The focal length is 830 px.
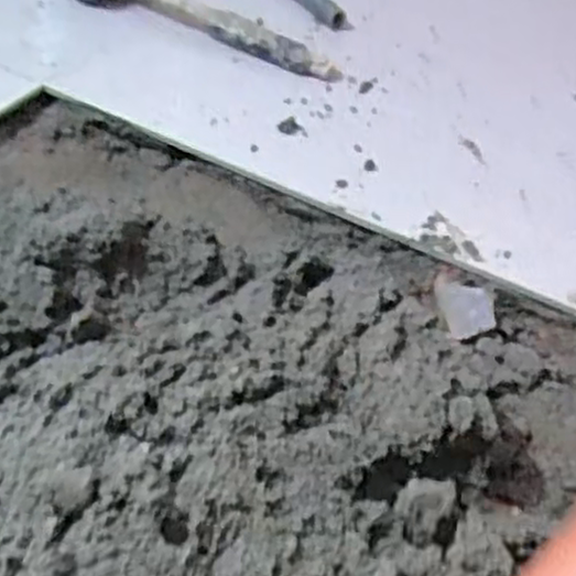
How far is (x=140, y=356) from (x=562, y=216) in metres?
0.37

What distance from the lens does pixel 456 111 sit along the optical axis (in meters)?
0.79

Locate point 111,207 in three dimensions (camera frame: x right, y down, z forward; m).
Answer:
(-0.136, -0.062, 0.637)

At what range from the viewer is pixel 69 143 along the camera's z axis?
732mm

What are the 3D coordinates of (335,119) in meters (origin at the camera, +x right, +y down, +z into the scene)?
(0.044, -0.156, 0.756)

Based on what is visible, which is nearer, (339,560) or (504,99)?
(339,560)

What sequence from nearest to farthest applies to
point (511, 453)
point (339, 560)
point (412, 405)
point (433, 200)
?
point (339, 560) → point (412, 405) → point (511, 453) → point (433, 200)

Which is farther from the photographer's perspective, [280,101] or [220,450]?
[280,101]

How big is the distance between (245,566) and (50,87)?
19.29 inches

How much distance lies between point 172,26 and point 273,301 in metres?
0.39

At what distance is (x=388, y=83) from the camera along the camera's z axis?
0.81 metres

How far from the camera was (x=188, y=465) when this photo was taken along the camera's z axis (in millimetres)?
466

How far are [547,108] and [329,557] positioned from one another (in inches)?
21.50

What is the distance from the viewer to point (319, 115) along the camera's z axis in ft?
2.49

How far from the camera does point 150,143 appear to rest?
0.72 m

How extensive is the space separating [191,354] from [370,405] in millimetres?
121

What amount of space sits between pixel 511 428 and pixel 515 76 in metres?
0.45

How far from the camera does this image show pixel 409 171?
2.300ft

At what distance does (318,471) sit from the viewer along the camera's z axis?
463 mm

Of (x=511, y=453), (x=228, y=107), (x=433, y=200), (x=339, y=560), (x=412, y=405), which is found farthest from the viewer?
(x=228, y=107)

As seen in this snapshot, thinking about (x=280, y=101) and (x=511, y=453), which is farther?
(x=280, y=101)

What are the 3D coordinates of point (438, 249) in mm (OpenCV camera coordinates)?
(118, -30, 644)

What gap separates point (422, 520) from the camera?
1.510 ft
